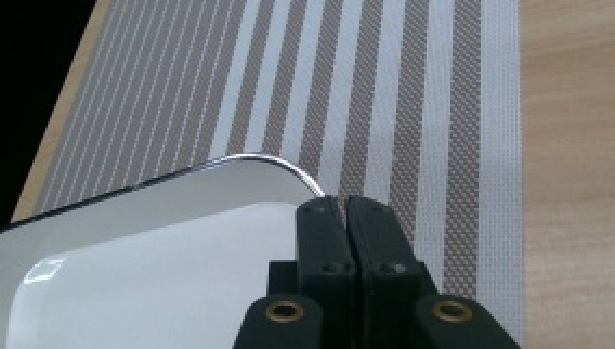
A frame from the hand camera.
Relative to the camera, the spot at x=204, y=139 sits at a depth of 10.1 inches.
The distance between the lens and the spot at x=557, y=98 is 6.7 inches.
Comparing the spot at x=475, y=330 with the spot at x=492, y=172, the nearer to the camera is the spot at x=475, y=330.
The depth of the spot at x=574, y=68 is 6.8 inches.
